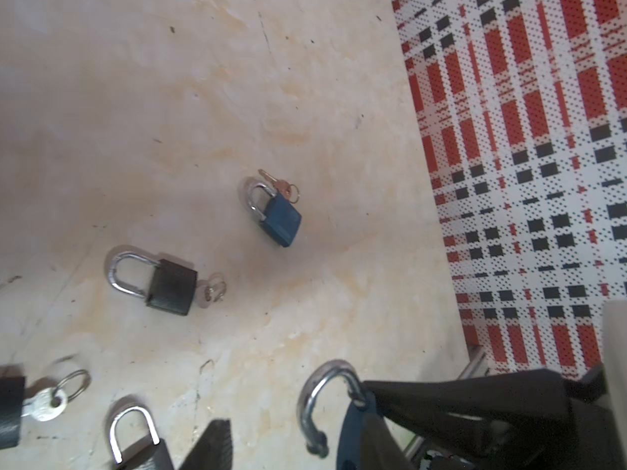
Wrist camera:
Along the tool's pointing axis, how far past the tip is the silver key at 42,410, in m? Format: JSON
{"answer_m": 0.067}
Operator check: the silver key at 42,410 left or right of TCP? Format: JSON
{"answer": "left"}
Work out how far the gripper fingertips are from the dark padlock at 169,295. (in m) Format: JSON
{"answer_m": 0.165}
